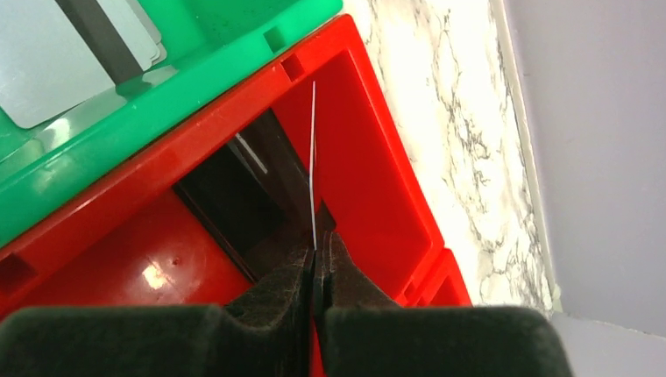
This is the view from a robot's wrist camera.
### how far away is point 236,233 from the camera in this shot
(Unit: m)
0.188 m.

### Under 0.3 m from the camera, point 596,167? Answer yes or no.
No.

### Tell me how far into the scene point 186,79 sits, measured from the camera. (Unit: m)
0.101 m.

